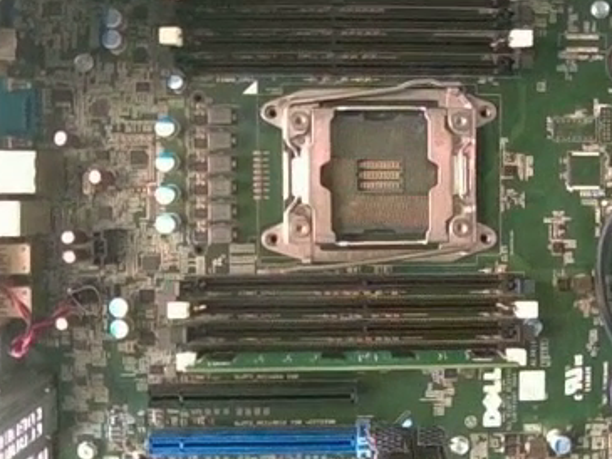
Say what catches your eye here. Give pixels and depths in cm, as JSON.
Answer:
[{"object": "motherboard", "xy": [579, 96], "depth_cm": 28.6}]

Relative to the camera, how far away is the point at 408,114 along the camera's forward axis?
11.38 inches

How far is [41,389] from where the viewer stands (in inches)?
11.77

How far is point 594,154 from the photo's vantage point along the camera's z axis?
286 millimetres

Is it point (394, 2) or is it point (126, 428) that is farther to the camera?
point (126, 428)

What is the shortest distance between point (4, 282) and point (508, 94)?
23.3 centimetres

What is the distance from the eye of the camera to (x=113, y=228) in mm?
304

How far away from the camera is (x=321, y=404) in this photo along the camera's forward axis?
11.84 inches

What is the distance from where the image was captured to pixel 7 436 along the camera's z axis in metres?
0.268

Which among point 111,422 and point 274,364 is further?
point 111,422

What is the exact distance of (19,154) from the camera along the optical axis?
0.903 feet

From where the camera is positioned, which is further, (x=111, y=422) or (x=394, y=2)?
(x=111, y=422)

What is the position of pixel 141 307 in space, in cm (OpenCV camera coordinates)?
(-7.2, 3.4, 30.5)

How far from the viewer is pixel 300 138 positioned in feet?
0.957

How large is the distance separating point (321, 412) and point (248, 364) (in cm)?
4.6

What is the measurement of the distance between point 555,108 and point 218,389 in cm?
19.6

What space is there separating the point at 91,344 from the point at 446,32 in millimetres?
211

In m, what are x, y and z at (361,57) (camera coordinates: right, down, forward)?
(0.025, -0.076, 0.290)
